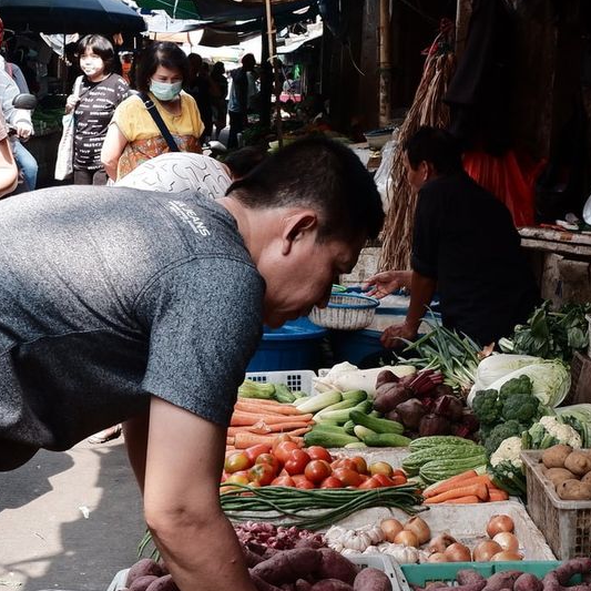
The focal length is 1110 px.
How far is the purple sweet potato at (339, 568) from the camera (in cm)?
342.8
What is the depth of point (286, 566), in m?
3.277
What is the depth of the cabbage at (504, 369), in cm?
623.0
